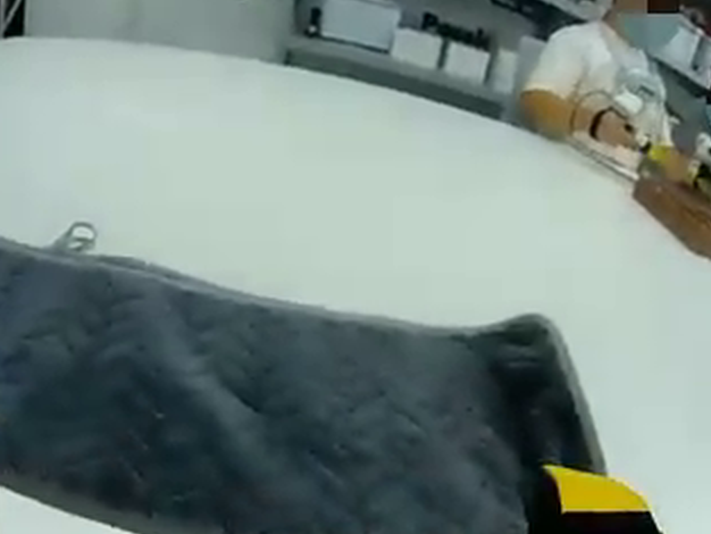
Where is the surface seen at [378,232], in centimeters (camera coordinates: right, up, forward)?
(2.2, 3.3, 46.6)

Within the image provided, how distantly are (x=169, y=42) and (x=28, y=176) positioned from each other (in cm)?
256.0

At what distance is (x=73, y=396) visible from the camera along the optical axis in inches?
8.25

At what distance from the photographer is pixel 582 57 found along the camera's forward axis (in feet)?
3.78

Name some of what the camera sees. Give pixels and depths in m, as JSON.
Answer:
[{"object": "table", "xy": [244, 176], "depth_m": 0.499}]

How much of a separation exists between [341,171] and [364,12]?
1.96 metres

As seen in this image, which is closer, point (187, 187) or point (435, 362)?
point (435, 362)

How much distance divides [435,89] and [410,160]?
2.12m

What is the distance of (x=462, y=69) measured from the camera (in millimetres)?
2350

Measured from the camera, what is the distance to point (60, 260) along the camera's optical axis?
289 mm

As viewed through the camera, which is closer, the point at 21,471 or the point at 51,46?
the point at 21,471

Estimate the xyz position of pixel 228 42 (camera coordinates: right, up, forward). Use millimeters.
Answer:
(-699, 1331, 2537)

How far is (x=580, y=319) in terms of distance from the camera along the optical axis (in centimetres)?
43.3

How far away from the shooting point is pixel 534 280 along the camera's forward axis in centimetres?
47.2

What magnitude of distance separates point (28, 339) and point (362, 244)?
0.29 metres

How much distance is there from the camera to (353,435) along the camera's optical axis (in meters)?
0.24

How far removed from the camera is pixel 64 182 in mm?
391

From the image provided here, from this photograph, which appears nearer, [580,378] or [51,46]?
[580,378]
